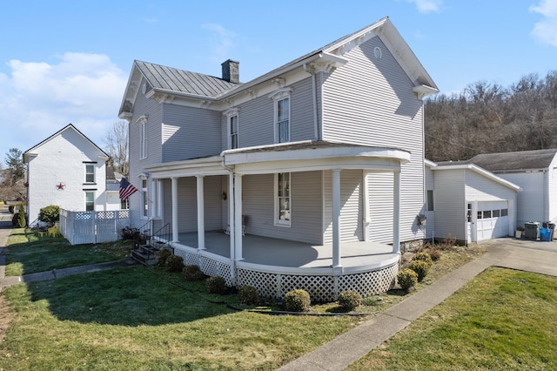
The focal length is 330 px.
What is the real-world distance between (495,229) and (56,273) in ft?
67.8

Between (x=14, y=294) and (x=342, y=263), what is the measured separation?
29.9ft

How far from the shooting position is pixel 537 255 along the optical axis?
13305mm

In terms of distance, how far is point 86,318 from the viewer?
7.23 m

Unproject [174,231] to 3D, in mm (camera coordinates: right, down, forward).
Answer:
(-3953, 1737, 12508)

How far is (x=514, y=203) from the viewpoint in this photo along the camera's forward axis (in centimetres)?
1964

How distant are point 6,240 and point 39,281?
41.9 feet

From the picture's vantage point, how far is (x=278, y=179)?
503 inches

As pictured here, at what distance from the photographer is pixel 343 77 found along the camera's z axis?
11766 mm

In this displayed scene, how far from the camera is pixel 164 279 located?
10539 millimetres

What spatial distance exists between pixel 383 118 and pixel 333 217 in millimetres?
6836

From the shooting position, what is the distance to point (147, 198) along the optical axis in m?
17.1

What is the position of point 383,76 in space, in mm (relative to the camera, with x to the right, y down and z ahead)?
(4273, -4450, 13406)

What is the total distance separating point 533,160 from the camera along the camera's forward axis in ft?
68.2

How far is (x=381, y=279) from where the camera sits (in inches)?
353

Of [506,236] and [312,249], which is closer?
[312,249]

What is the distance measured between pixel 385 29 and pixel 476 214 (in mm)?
9979

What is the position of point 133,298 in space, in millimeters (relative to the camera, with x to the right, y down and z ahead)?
(-3788, 2946, 8602)

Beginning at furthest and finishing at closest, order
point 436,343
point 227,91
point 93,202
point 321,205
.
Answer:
point 93,202, point 227,91, point 321,205, point 436,343

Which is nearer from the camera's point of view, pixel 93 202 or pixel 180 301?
pixel 180 301

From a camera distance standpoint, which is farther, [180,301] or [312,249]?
[312,249]

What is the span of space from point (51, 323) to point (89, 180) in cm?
2393

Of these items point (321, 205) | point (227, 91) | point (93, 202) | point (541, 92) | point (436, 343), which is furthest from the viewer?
point (541, 92)
